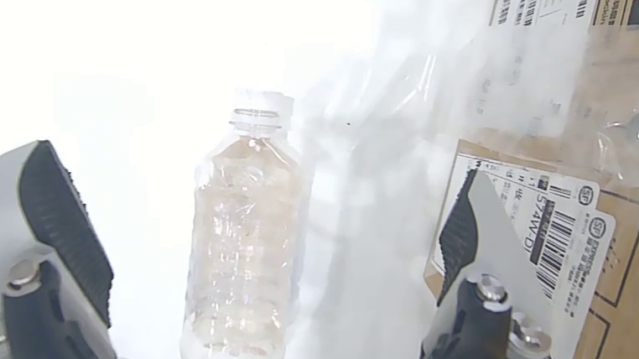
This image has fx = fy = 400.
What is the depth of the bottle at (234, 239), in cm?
27.1
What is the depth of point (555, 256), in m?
0.15
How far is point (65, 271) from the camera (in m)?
0.09
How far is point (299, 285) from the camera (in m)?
0.29
